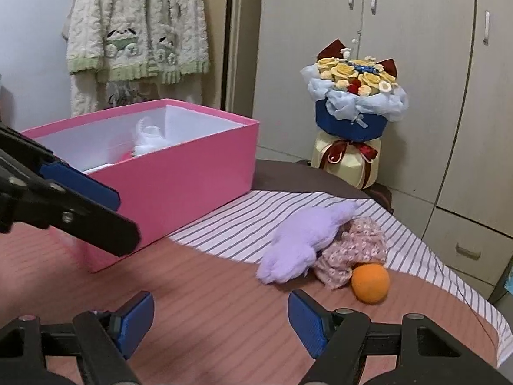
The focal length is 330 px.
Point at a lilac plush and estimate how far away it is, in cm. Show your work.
Pixel: (310, 229)
Endpoints: (262, 282), (329, 207)
Apparent span = sqrt((329 - 262)^2 + (282 - 207)^2) = 101 px
Actual span ≈ 10.4 cm
Depth = focal length * actual span / apparent span = 330 * 10.4 / 101 = 34.0 cm
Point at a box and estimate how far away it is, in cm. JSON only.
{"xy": [166, 188], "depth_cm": 35.1}
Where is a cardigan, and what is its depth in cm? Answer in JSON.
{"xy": [139, 15], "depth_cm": 94.7}
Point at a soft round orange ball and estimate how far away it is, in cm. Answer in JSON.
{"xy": [371, 278], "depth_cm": 29.2}
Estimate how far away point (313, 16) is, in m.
0.851
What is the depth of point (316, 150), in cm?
84.9
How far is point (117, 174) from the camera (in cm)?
29.0
